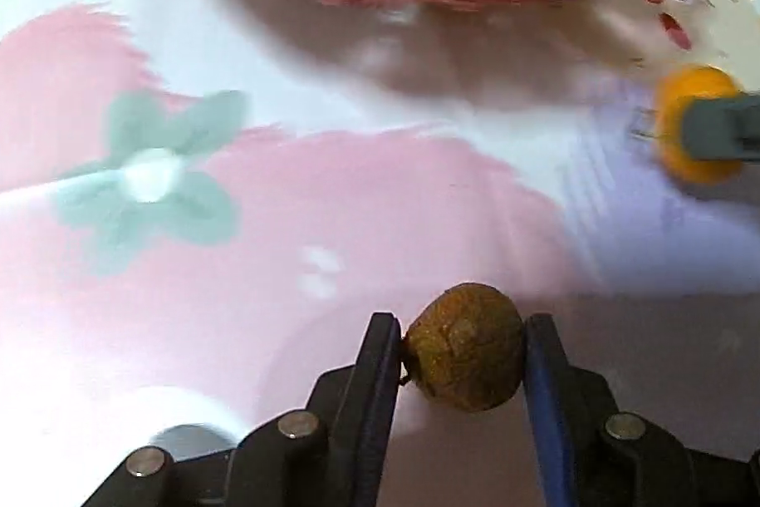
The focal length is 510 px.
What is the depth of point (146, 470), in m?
0.063
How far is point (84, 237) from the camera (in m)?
0.138
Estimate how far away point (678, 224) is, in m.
0.184
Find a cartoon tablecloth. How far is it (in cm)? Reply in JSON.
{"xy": [208, 287], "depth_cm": 14.2}
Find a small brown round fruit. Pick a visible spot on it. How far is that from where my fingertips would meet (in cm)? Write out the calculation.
Where the fingertips would meet: at (452, 334), depth ≈ 13.1 cm
Small brown round fruit: at (467, 347), depth ≈ 11.4 cm
Forward = object depth − fingertip depth = 11.4 − 13.1 = -1.7 cm
Right of the fingertips ≈ 0.3 cm
Down from the fingertips ≈ -0.2 cm
Straight-line distance = √(forward² + right² + down²) = √((-1.7)² + 0.3² + (-0.2)²) = 1.7 cm
